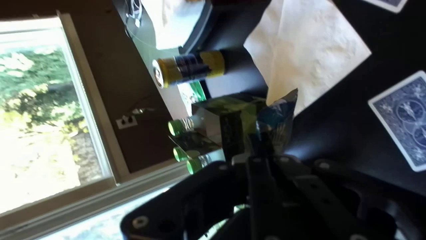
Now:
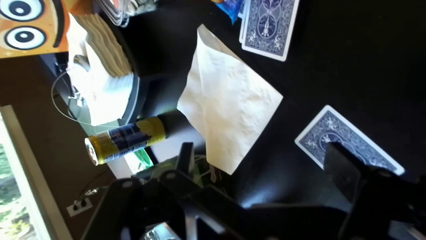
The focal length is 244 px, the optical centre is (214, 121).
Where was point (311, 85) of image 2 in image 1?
[410, 46]
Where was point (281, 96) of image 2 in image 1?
[369, 52]
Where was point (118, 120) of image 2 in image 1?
[179, 47]
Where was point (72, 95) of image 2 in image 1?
[130, 13]
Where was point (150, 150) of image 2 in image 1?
[204, 84]
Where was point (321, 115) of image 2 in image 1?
[409, 80]
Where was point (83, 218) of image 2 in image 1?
[128, 131]
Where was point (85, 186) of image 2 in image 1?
[133, 105]
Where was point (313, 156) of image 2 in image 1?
[383, 120]
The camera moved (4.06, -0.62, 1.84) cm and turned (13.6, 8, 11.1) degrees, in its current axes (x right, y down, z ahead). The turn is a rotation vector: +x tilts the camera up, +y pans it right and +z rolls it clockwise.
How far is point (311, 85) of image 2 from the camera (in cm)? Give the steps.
In image 1: (410, 46)
Lens distortion: small
With the camera's turn undone = (410, 46) rotated by (-13.6, -8, -11.1) degrees = (341, 82)
Shift in x = 341 - 311 = 30 px
Pixels from centre = 341 - 214 = 127 px
Depth = (focal length * move right - pixels from centre * move ahead) / shift = (244 * 4.06 - 127 * 1.84) / 30 = (990.64 - 233.68) / 30 = 756.96 / 30 = 25.2 cm
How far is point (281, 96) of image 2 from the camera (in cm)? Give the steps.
In image 1: (369, 52)
Lens distortion: small
With the camera's turn undone = (369, 52) rotated by (-13.6, -8, -11.1) degrees = (310, 92)
Shift in x = 310 - 281 = 29 px
Pixels from centre = 310 - 214 = 96 px
Depth = (focal length * move right - pixels from centre * move ahead) / shift = (244 * 4.06 - 96 * 1.84) / 29 = (990.64 - 176.64) / 29 = 814 / 29 = 28.1 cm
